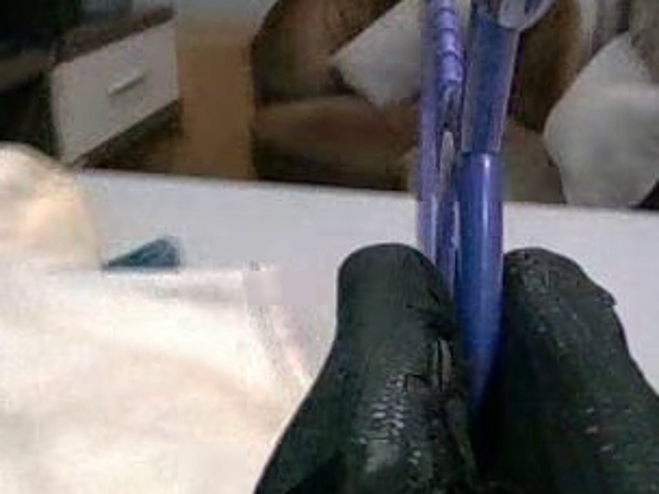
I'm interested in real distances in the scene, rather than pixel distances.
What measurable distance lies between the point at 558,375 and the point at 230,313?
14.56 inches

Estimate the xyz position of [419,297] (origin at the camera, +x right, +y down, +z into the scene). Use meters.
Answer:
(0.008, 0.005, 0.083)

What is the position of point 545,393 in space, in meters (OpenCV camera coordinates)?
(0.018, 0.012, 0.073)

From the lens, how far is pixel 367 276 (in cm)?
8.9

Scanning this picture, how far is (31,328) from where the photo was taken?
1.284 feet

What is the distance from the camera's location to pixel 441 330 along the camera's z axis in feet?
0.259

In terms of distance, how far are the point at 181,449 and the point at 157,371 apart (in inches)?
2.76

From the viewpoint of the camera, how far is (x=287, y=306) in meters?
0.511

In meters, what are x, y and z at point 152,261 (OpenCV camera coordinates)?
(-0.102, 0.008, 0.521)

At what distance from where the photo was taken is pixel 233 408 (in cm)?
36.4

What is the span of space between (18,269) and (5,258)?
0.53 inches

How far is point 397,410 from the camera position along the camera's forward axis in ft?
0.221

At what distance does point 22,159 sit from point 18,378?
31.1 cm

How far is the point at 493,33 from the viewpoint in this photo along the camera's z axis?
8.2cm

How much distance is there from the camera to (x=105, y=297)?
16.82 inches

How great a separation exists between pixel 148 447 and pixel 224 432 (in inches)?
1.42

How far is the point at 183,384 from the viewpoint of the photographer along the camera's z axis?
14.54 inches

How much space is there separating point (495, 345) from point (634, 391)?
14 mm
